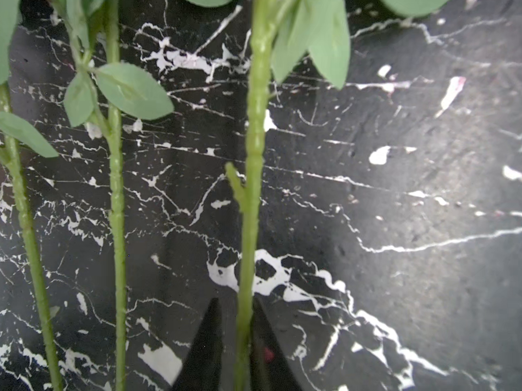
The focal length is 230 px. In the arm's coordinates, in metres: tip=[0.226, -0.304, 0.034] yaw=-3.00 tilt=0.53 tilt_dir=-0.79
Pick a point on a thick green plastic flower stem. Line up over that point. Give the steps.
Thick green plastic flower stem: pixel (13, 166)
Spot straight below the gripper: (252, 285)
Offset right in the image ≈ -0.116 m
Offset up in the image ≈ 0.057 m
Image right, in the arm's axes = (cos(yaw), sin(yaw)) = (cos(-3.00), sin(-3.00)) = (-0.990, -0.141)
Image up, in the arm's axes = (-sin(yaw), cos(yaw)) = (0.141, -0.990)
Move = offset right × image right + offset up × image up = -0.116 × (-0.990, -0.141) + 0.057 × (0.141, -0.990) = (0.123, -0.040) m
Target = tip + move = (0.226, -0.304) + (0.123, -0.040) = (0.349, -0.344) m
Length of the move = √(0.123² + (-0.040)²) = 0.129 m
Lined up before moving (within 0.02 m)? 0.129 ≥ 0.02, so no
